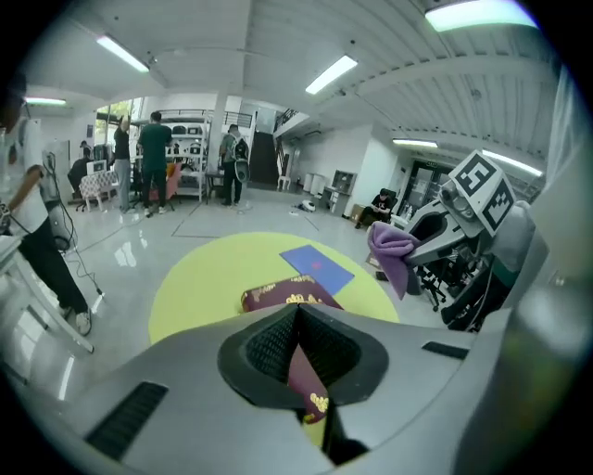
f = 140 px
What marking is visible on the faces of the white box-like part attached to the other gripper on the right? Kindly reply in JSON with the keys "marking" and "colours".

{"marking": "blocky square marker patterns", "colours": ["black", "white"]}

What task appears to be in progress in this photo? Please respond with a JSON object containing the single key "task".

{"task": "handling cloth-like items with grippers over a round surface"}

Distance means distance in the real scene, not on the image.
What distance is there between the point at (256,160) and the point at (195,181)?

8.7 feet

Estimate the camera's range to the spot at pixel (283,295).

The spot at pixel (283,295) sits about 0.9 feet away.

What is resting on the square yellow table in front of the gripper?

The yellow surface is rounded rather than square, and a blue flat item and a dark maroon cloth-like item with yellow markings rest on it.

